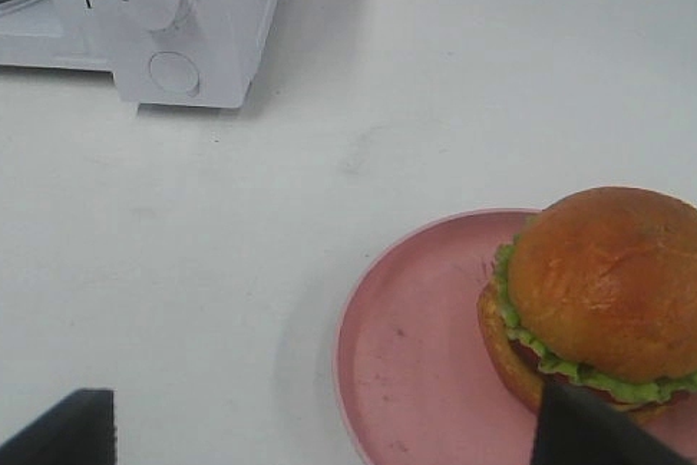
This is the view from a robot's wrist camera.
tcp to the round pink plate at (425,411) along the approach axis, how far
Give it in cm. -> 22.1 centimetres
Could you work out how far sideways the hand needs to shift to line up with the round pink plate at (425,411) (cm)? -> 5.8 centimetres right
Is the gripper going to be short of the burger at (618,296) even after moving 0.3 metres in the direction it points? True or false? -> False
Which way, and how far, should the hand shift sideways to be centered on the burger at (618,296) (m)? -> 0.133 metres right
